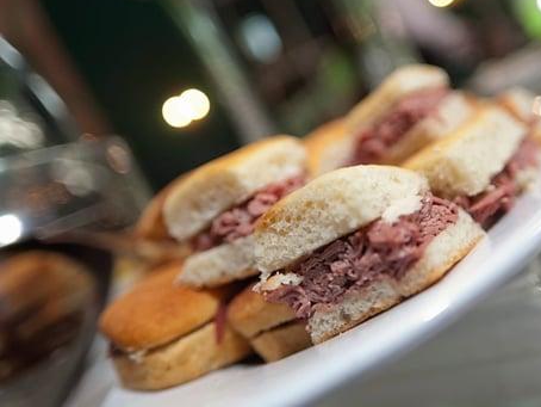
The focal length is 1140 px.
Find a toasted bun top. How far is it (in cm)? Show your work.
Pixel: (330, 210)
Opposite edges: (256, 248), (414, 172)
Size in the image = √((414 - 256)² + (248 - 172)²) = 175 px
Physical size ≈ 5.6 cm
Depth = focal length × physical size / size in the image = 1140 × 5.6 / 175 = 36.5 cm
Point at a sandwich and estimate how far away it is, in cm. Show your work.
Pixel: (356, 246)
Opposite edges: (263, 275), (466, 215)
Size in the image = √((466 - 263)² + (275 - 215)²) = 212 px
Physical size ≈ 6.8 cm
Depth = focal length × physical size / size in the image = 1140 × 6.8 / 212 = 36.6 cm
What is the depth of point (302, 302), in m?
0.370
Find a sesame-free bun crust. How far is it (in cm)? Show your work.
Pixel: (400, 287)
Opposite edges: (311, 338), (480, 228)
Size in the image = √((480 - 311)² + (338 - 228)²) = 202 px
Physical size ≈ 6.5 cm
Depth = focal length × physical size / size in the image = 1140 × 6.5 / 202 = 36.7 cm
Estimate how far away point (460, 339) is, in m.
0.439
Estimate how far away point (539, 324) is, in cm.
42.4
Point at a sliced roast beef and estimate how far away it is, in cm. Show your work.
Pixel: (365, 257)
Opposite edges: (269, 300), (458, 209)
Size in the image = √((458 - 269)² + (300 - 209)²) = 210 px
Physical size ≈ 6.7 cm
Depth = focal length × physical size / size in the image = 1140 × 6.7 / 210 = 36.4 cm
